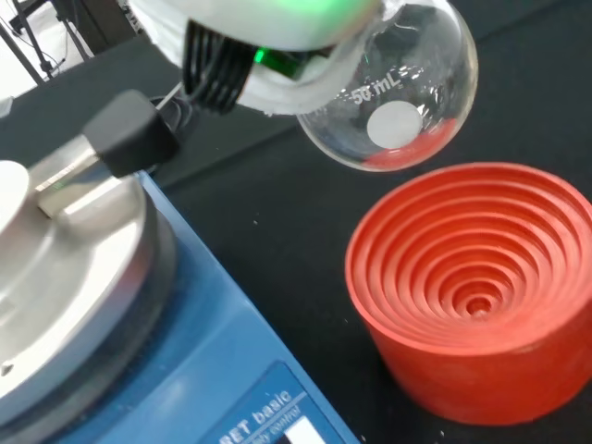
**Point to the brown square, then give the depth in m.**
The camera can't see the brown square from here.

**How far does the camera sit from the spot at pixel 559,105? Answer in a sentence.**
The distance between the camera and the spot at pixel 559,105 comes out to 0.334 m.

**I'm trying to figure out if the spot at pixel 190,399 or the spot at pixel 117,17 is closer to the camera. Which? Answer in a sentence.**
Comparing how far the spot at pixel 190,399 and the spot at pixel 117,17 are from the camera, the nearer is the spot at pixel 190,399.

